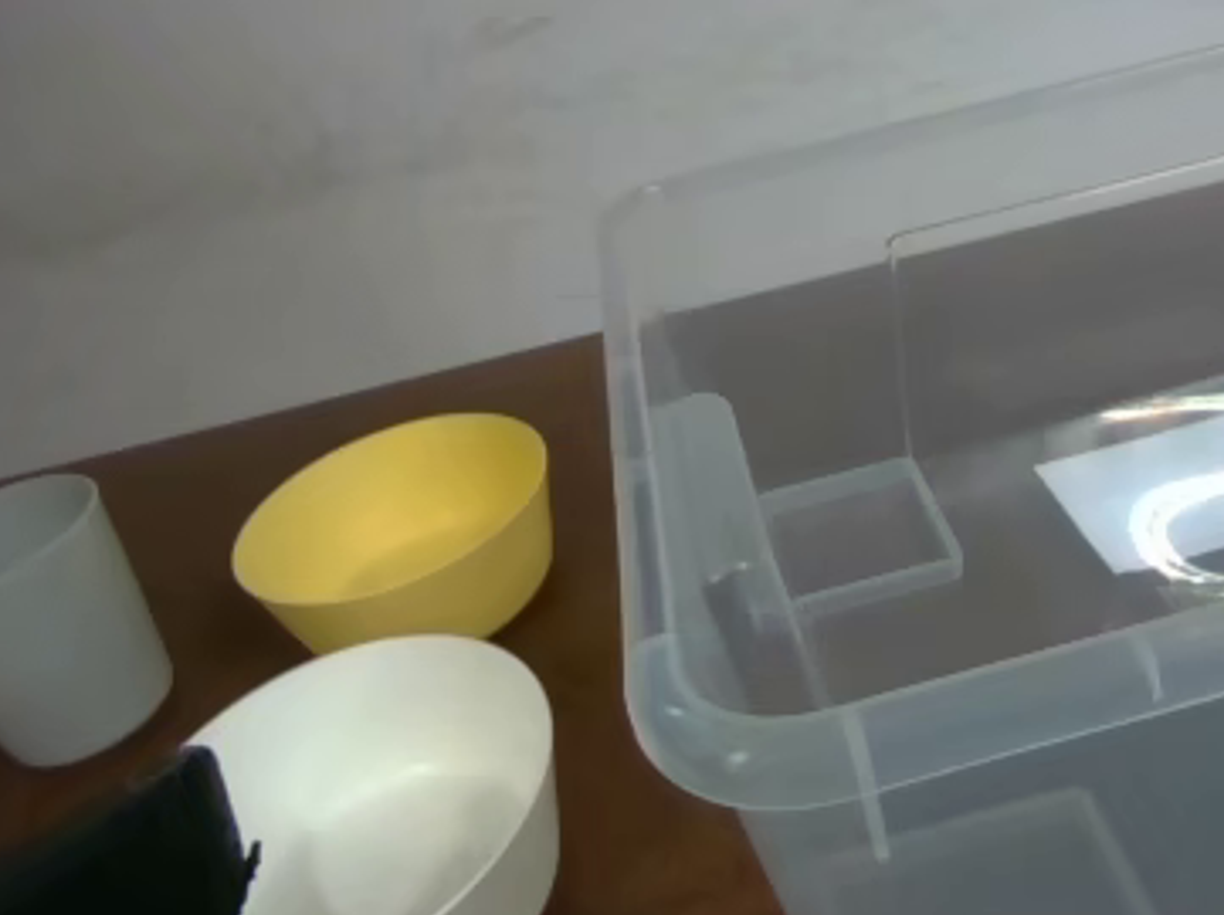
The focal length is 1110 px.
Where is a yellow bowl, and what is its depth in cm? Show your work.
Position in the image: (401, 540)
Opposite edges: (236, 549), (546, 517)
Size in the image = √((546 − 236)² + (549 − 517)²) = 312 px
Real size ≈ 11.3 cm
Depth = focal length × real size / size in the image = 1110 × 11.3 / 312 = 40.2 cm
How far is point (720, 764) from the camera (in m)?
0.160
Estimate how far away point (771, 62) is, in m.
0.579
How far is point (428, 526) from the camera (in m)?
0.449
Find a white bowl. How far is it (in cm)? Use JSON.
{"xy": [384, 750], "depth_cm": 33.9}
